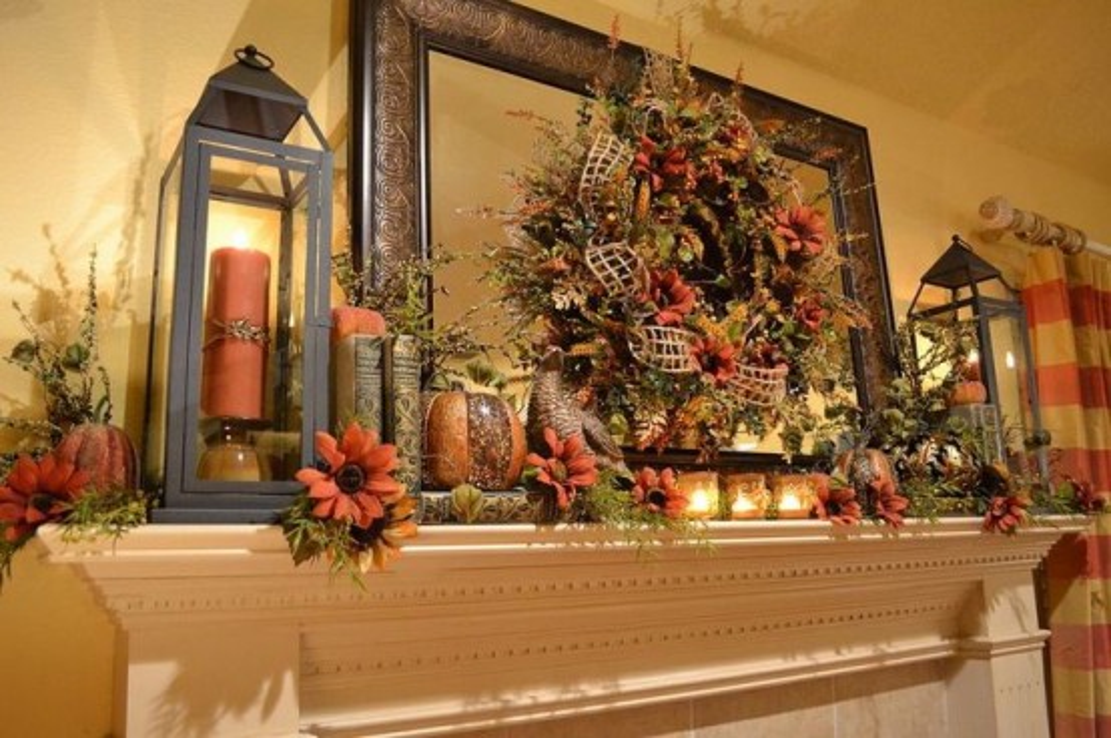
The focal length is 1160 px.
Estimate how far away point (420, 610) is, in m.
1.532
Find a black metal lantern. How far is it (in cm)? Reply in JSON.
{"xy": [241, 303], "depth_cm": 142.7}
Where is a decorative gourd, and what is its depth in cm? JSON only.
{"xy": [472, 442], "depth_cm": 153.9}
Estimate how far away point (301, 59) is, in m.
1.873
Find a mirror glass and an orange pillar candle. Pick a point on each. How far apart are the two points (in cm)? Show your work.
Mirror glass: pixel (488, 193), depth ~ 193.9 cm
Orange pillar candle: pixel (235, 333), depth ~ 141.9 cm
Offset in the image plane ~ 37.4 cm
Depth offset = 193.9 - 141.9 = 52.0 cm
Straight-line distance = sqrt(offset in the image plane**2 + depth offset**2) = sqrt(37.4**2 + 52.0**2) = 64.1 cm
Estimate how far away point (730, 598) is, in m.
1.840
